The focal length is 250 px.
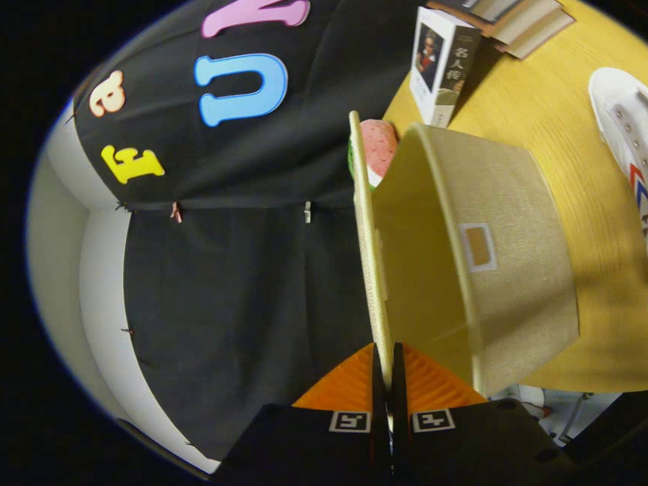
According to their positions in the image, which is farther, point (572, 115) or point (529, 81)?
point (529, 81)

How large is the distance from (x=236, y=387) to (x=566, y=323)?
1.146m

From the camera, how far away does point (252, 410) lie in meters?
0.816

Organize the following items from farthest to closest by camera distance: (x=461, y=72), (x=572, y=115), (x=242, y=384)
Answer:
(x=242, y=384), (x=461, y=72), (x=572, y=115)

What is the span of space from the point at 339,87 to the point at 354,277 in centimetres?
83.2

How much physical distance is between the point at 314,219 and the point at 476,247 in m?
1.008

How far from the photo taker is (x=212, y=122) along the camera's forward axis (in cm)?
70.5

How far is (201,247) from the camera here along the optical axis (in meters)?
1.078

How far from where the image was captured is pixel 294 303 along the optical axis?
3.276ft

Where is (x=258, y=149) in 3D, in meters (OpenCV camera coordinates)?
(-0.271, -0.401, 0.866)

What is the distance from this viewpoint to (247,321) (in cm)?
96.7

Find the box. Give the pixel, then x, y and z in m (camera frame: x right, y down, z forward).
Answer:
(504, 265), at (0.131, 0.019, 0.146)

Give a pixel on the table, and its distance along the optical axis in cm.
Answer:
[579,152], 13.9 cm

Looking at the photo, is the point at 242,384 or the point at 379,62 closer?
the point at 379,62

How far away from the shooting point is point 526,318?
138 millimetres

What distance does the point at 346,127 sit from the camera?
784mm

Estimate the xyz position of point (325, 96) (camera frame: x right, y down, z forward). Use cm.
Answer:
(-3.0, -51.9, 65.2)

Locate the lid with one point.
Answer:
(366, 242)

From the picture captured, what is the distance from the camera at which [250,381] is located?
0.871 meters

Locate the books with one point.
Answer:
[496, 1]

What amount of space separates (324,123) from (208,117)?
417 millimetres
